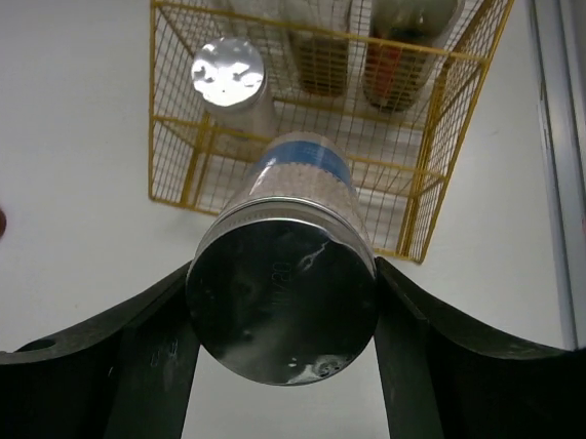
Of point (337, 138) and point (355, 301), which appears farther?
point (337, 138)

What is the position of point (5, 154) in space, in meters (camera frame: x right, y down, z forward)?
(-0.370, -0.084, 0.524)

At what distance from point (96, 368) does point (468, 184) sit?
0.470 meters

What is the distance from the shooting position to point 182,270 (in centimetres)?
13.0

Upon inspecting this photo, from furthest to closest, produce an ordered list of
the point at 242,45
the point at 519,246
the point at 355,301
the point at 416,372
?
the point at 519,246, the point at 242,45, the point at 355,301, the point at 416,372

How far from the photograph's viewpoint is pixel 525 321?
0.454m

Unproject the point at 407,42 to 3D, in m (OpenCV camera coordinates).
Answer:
(0.086, -0.133, 0.299)

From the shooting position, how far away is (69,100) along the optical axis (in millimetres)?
521

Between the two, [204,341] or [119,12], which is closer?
[204,341]

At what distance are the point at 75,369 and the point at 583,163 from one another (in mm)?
555

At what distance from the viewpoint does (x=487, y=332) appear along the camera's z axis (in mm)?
78

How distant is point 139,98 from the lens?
1.682ft

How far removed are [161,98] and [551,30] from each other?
48.8cm

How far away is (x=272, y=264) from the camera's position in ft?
0.360

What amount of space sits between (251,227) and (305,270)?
0.019 m

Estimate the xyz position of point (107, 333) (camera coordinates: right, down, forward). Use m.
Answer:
(-0.037, 0.023, 0.081)

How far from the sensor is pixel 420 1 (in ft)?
0.924

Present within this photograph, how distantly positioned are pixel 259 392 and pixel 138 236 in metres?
0.237

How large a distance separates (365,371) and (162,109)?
40.3 centimetres

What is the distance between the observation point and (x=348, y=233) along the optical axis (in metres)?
0.115

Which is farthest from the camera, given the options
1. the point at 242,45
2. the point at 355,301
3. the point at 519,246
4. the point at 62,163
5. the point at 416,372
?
the point at 62,163

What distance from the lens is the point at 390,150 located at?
477mm
